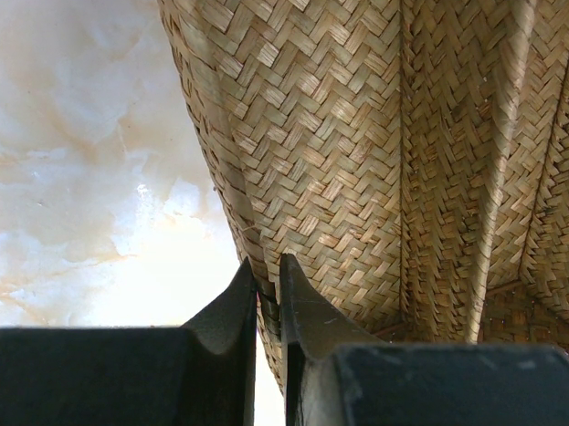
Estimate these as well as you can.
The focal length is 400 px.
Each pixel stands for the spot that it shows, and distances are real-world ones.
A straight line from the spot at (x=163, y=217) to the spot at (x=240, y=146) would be 4.5 cm long.
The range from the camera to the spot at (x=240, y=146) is 16.1 cm.
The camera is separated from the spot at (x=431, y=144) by 15.7 cm.
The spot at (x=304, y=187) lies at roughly 17.7 cm from the camera.
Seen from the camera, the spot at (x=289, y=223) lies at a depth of 18.5 cm.
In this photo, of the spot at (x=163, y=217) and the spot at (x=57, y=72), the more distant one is the spot at (x=163, y=217).
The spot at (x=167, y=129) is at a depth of 14.9 cm.
